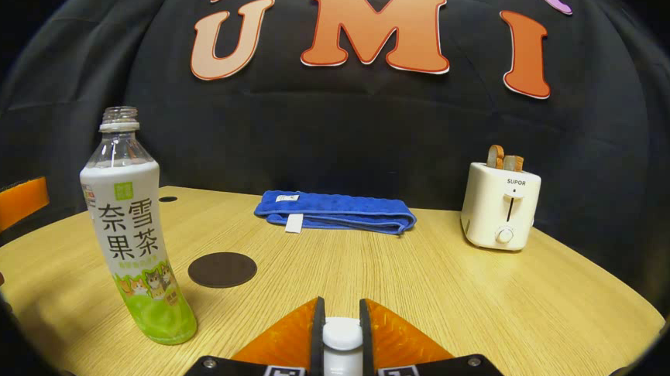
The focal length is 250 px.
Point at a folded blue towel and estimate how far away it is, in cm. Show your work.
Position in the image: (334, 211)
Endpoints: (256, 209), (416, 220)
Span in the image = √((416 - 256)² + (220 - 209)²) = 160 px
Real span ≈ 35.4 cm
Distance from the camera = focal length × real span / span in the image = 250 × 35.4 / 160 = 55.3 cm
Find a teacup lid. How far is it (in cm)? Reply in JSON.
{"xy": [341, 333], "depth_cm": 10.7}
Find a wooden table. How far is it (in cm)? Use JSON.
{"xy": [460, 296], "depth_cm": 26.1}
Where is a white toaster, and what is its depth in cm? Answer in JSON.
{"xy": [500, 206], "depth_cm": 37.5}
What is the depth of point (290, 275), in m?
0.307
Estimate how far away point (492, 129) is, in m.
0.536
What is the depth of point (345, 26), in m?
0.520
